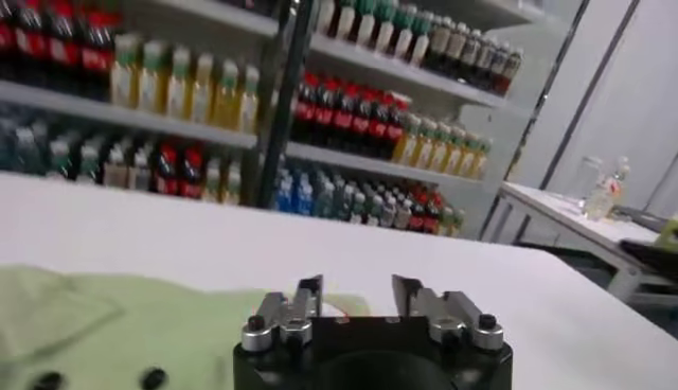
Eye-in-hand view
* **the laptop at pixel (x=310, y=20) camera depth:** not in the image
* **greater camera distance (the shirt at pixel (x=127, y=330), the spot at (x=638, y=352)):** the spot at (x=638, y=352)
